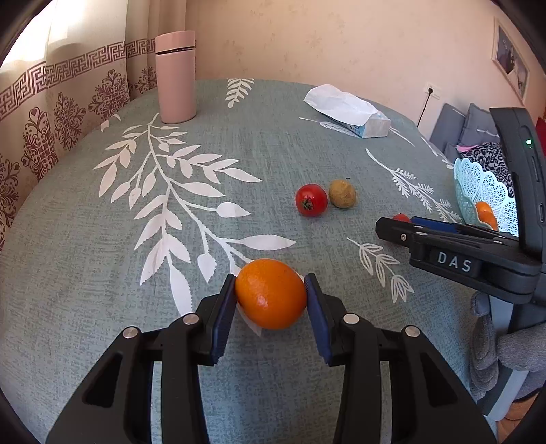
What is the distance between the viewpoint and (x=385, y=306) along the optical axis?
0.447ft

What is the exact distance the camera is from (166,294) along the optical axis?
12.4 cm

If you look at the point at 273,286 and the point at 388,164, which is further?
the point at 388,164

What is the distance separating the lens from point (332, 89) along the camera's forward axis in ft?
1.024

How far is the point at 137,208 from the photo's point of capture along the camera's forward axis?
16.8 cm

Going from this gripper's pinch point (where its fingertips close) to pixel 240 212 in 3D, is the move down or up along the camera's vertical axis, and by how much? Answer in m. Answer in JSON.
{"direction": "up", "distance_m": 0.046}

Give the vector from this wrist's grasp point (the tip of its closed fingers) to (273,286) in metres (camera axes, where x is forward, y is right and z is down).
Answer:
(-0.030, 0.001, -0.005)

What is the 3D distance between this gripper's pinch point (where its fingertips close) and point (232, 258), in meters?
0.035

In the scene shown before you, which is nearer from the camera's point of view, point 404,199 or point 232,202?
point 232,202

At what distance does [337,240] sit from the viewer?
173mm

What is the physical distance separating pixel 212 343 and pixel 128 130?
33.7 cm

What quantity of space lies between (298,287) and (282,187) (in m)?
0.128

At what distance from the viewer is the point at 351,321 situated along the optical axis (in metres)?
0.072

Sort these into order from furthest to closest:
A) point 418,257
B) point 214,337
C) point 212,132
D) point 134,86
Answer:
1. point 134,86
2. point 212,132
3. point 418,257
4. point 214,337

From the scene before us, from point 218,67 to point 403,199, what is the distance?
113.3cm

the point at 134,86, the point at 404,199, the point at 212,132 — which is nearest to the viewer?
the point at 404,199

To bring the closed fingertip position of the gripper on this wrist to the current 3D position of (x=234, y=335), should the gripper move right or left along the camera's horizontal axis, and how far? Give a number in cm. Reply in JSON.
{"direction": "left", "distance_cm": 2.1}

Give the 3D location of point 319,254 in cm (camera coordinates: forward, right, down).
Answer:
(16.2, 3.8, 2.3)

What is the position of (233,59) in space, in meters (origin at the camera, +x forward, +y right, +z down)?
(0.850, -0.199, -0.878)

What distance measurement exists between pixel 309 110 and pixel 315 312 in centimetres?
40.0

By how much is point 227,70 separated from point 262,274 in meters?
1.189

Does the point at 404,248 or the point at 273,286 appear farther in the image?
the point at 404,248

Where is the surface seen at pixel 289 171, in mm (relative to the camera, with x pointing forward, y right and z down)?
(230, 21, -61)

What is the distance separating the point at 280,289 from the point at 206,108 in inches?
14.59

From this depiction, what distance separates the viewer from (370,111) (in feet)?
0.957

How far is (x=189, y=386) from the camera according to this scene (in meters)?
0.043

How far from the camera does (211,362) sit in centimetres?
6.2
